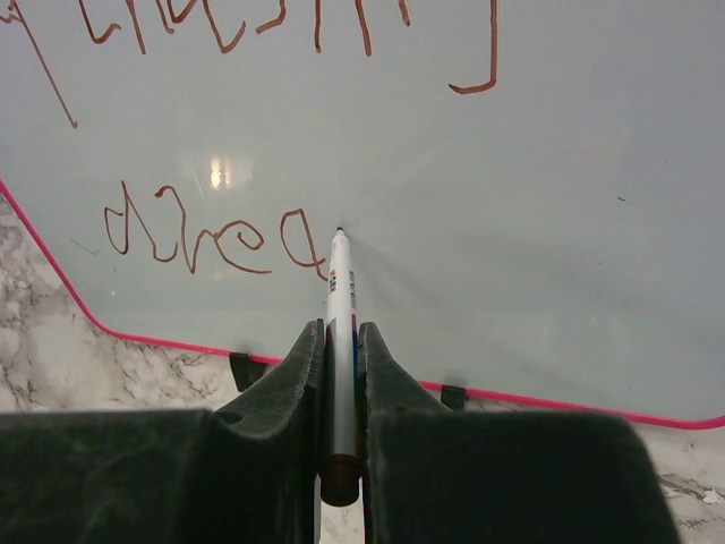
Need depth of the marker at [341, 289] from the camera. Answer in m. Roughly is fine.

It's about 0.16 metres away.

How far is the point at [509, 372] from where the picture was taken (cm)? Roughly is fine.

The point at [509, 372] sits about 23 centimetres away.

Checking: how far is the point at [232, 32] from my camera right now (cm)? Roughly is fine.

17 centimetres.

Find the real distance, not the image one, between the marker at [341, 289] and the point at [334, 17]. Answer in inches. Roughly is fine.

4 inches

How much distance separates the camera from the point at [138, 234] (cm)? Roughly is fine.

26 centimetres.

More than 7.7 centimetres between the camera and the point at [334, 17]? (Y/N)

Y

